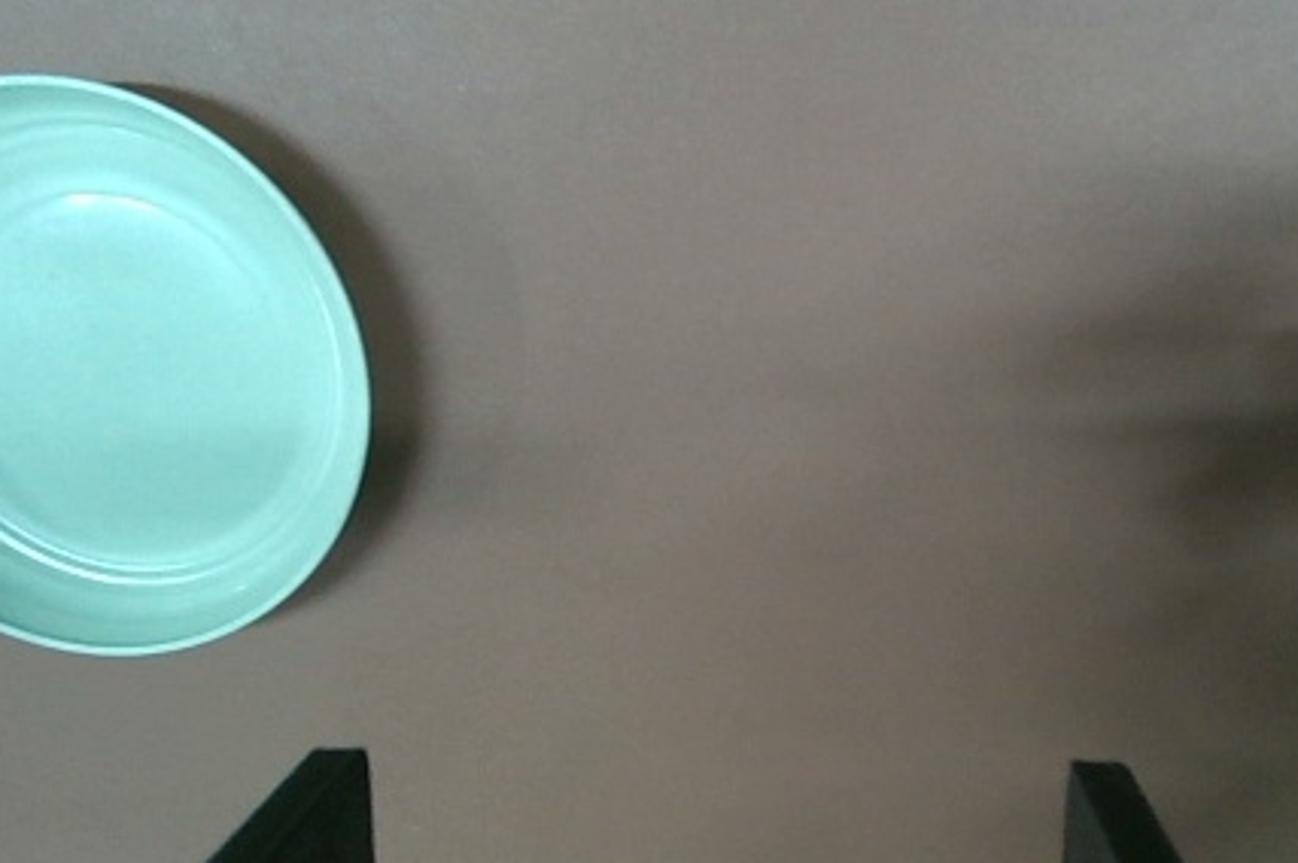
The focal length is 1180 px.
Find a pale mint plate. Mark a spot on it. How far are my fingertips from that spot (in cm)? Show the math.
Where the fingertips would meet: pixel (719, 826), depth ≈ 16.4 cm
Pale mint plate: pixel (92, 405), depth ≈ 41.1 cm
Forward = object depth - fingertip depth = 41.1 - 16.4 = 24.7 cm
Right of the fingertips ≈ -23.6 cm
Down from the fingertips ≈ -5.4 cm
Distance = √(forward² + right² + down²) = √(24.7² + (-23.6)² + (-5.4)²) = 34.6 cm
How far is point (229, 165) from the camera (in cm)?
37.3
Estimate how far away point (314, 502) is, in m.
0.404
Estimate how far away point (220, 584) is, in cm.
41.4
